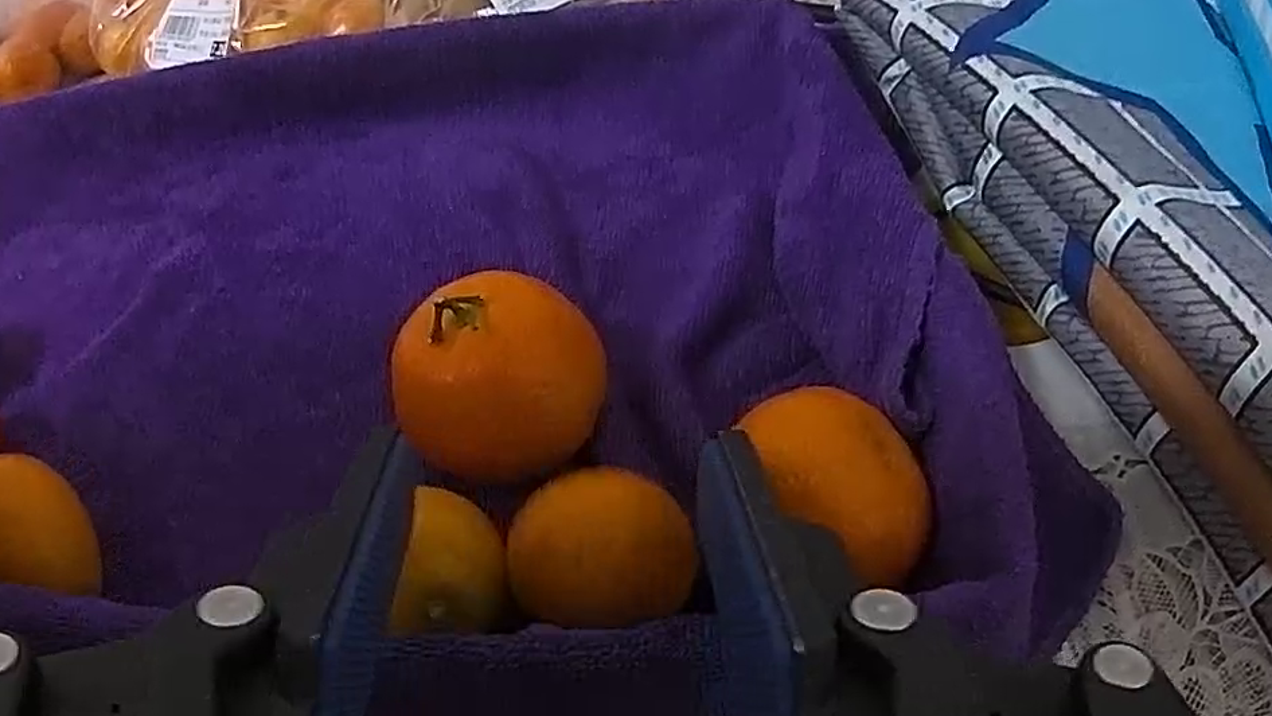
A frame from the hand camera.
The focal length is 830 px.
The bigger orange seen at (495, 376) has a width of 4.2 cm.
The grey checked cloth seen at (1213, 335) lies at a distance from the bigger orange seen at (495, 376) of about 13.7 cm.
